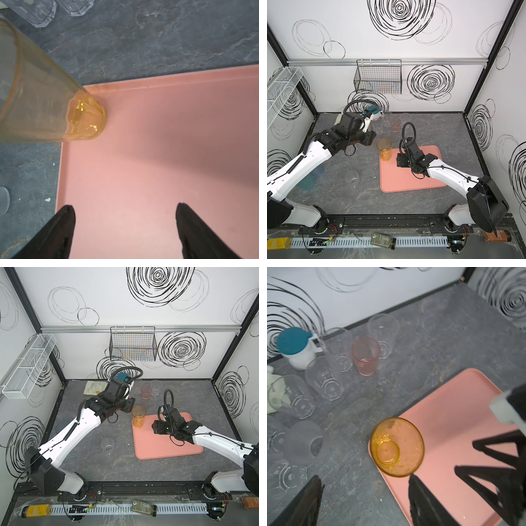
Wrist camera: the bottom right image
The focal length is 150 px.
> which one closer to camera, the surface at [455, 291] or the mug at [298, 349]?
The mug at [298, 349] is nearer the lens.
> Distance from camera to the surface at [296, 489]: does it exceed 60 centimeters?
No.
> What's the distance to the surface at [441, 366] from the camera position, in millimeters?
The surface at [441, 366] sits about 479 millimeters away.
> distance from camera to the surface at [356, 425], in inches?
It's about 14.3 inches away.
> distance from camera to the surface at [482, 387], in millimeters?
The camera is 467 millimeters from the surface at [482, 387].
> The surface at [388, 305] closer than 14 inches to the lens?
No.
